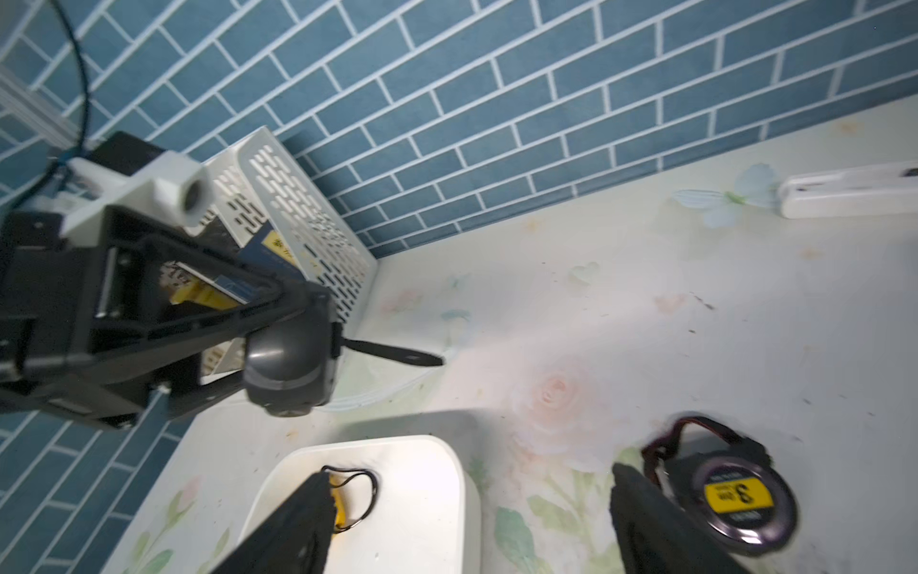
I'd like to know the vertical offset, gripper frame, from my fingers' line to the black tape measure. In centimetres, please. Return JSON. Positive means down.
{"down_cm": 11.5}

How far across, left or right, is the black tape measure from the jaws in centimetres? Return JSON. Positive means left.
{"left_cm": -17.7}

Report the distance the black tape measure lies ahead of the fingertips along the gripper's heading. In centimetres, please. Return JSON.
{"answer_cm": 7.7}

